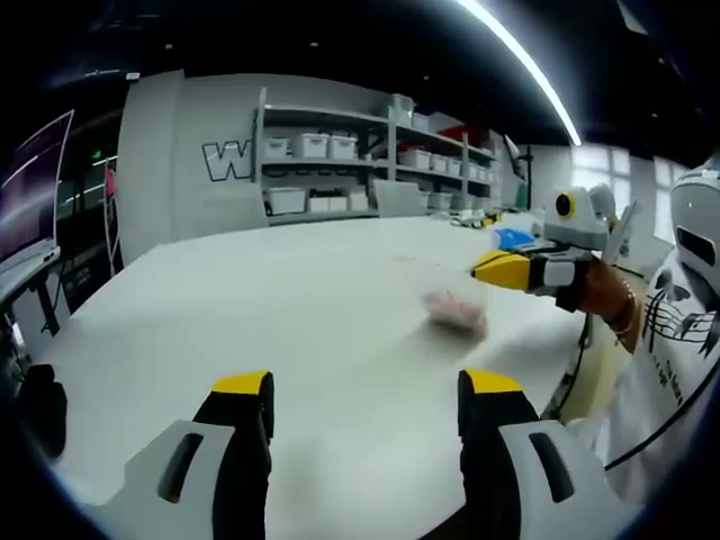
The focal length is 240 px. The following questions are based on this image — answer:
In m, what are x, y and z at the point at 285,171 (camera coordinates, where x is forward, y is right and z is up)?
(2.587, -0.963, 1.195)

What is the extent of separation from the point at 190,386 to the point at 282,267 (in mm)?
344

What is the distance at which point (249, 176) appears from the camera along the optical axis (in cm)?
239.3

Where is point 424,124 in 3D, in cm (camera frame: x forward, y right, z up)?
(283.7, 84.1, 206.7)

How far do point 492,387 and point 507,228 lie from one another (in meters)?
0.661

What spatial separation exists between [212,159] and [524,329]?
2.963m

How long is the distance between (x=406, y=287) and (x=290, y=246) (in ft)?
1.365

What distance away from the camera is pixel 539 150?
3846 millimetres

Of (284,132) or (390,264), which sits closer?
(390,264)

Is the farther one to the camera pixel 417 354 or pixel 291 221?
pixel 291 221

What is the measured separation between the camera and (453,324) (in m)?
0.256

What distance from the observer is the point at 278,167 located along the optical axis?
2428 mm

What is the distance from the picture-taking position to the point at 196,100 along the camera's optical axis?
167.5cm

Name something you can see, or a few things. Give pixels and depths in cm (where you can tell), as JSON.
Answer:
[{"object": "blurred resealable bag", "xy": [455, 309]}, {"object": "white counter", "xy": [281, 304], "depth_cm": 31.1}]

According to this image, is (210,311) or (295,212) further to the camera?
(295,212)

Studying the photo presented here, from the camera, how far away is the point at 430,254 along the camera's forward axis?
575 mm

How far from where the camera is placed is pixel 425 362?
19.8cm

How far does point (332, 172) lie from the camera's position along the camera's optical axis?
2.943 m
